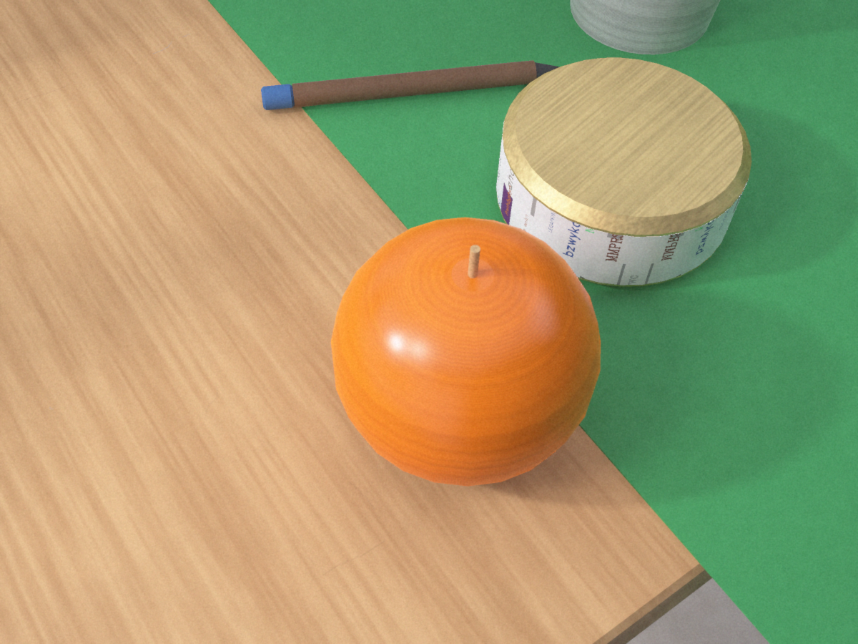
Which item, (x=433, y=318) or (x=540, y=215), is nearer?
(x=433, y=318)

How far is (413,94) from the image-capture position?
1.252 feet

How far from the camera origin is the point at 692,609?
109.0cm

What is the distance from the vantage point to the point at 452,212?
13.74 inches

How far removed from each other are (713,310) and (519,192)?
0.255 feet

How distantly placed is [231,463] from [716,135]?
0.633ft

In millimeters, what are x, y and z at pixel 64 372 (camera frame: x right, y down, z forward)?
(-117, 16, 307)

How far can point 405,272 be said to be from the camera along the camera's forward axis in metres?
0.248

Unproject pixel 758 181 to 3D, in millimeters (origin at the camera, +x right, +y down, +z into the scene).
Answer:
(125, -53, 362)

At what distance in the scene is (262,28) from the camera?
1.335 ft

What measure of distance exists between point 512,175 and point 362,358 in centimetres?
10.5

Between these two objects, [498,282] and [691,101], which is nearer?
[498,282]

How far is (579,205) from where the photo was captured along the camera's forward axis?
12.05 inches

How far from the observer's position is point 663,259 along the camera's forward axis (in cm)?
31.6

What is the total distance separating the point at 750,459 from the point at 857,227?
0.111m

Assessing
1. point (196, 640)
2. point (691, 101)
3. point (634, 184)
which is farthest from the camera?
point (691, 101)

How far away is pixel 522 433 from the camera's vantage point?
0.243m
